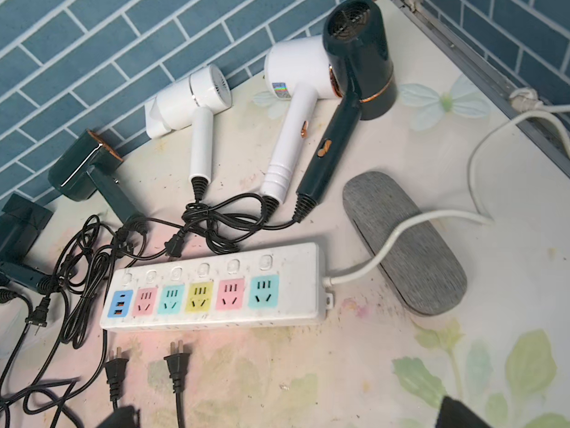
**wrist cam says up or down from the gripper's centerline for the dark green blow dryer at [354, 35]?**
Up.

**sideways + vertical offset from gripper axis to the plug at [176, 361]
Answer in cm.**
12.1 centimetres to the left and 19.2 centimetres down.

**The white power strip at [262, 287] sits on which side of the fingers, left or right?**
Left.

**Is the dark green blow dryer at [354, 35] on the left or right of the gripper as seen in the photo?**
Right.

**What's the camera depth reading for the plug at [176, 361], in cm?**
35.8 centimetres.

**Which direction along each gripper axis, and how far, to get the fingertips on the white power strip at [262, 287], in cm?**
2.0 centimetres to the left, 10.5 centimetres down and 21.3 centimetres forward.

